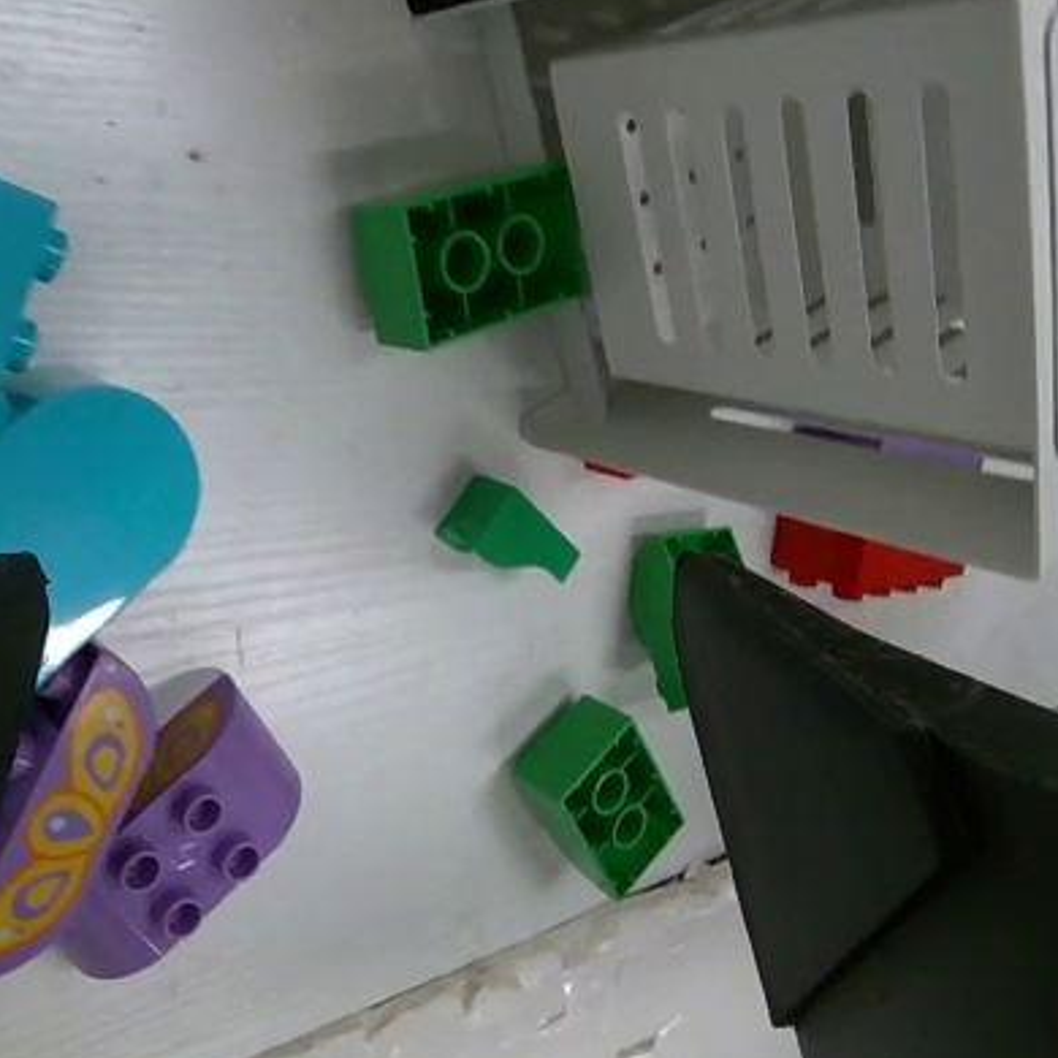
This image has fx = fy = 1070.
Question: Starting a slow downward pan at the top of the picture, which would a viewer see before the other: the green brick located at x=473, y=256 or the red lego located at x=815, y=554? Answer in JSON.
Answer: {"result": "the green brick"}

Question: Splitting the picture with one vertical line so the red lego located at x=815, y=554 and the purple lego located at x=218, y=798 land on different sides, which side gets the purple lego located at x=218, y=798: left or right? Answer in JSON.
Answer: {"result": "left"}

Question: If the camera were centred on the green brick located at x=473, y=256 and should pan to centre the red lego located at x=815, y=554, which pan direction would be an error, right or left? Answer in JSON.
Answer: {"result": "left"}

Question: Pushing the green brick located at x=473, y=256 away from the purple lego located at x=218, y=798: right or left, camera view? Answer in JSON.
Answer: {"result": "right"}

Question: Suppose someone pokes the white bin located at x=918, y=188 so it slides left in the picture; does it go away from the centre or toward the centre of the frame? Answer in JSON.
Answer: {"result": "toward the centre"}

